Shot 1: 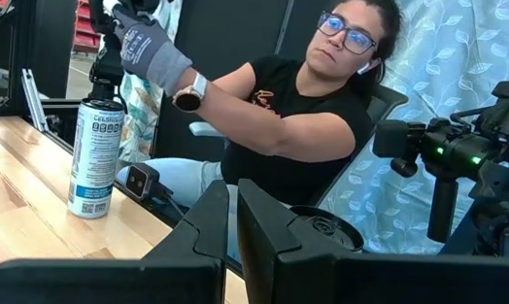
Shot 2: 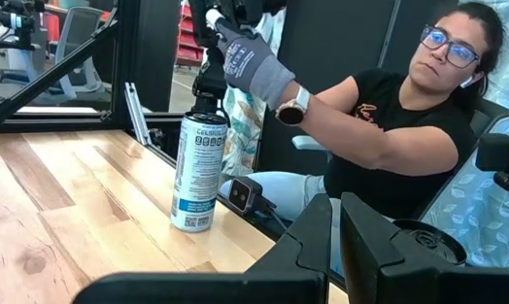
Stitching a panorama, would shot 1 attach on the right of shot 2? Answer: yes
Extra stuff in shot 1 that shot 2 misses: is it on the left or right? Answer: right
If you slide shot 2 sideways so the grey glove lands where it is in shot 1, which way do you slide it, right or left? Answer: left
